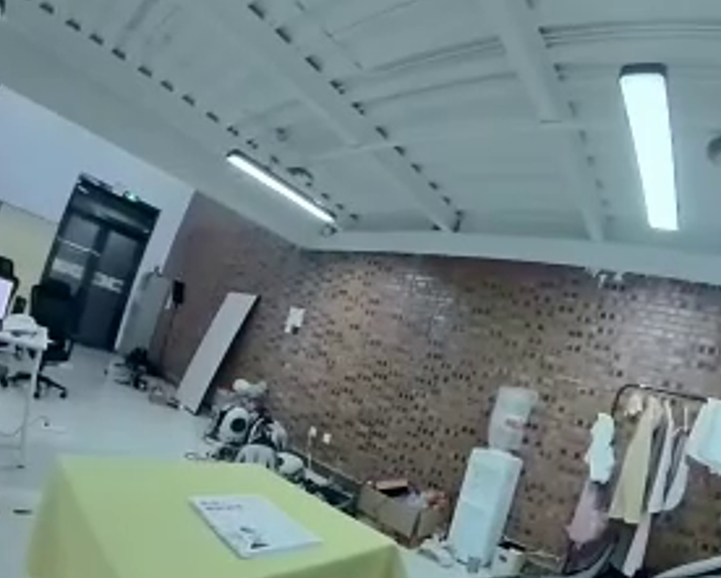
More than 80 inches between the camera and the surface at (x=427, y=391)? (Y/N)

Y.

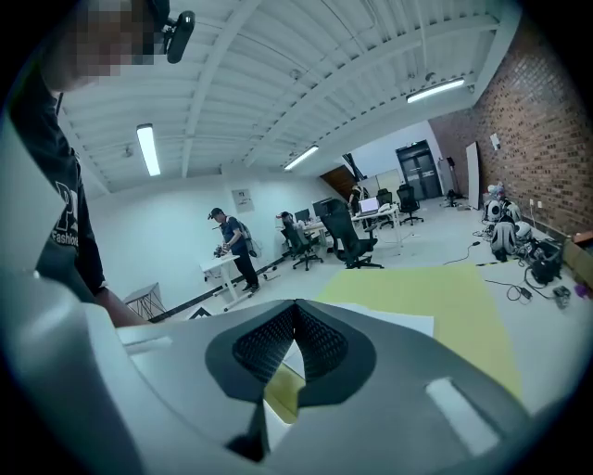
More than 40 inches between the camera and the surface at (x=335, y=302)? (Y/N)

N.

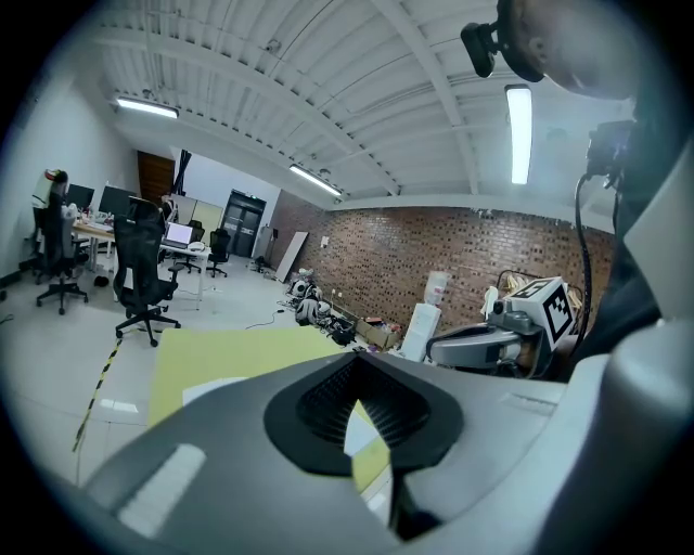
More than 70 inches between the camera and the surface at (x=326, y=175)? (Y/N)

Y.

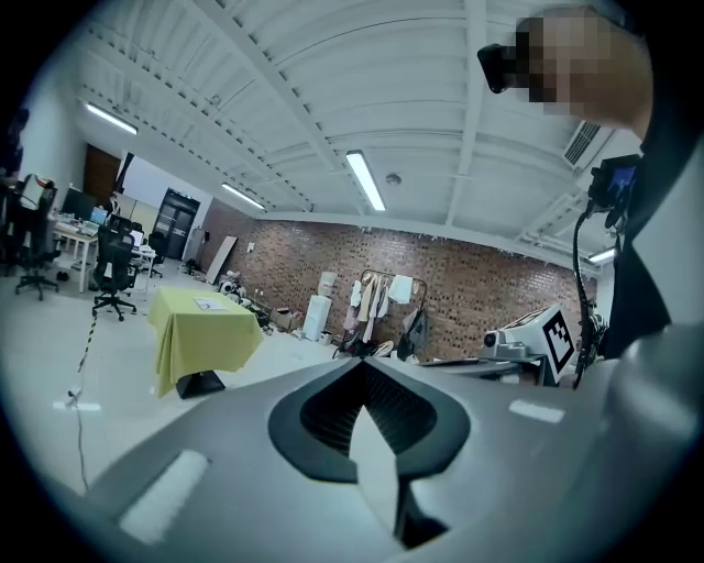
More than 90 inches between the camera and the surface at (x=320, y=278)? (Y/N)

Y.

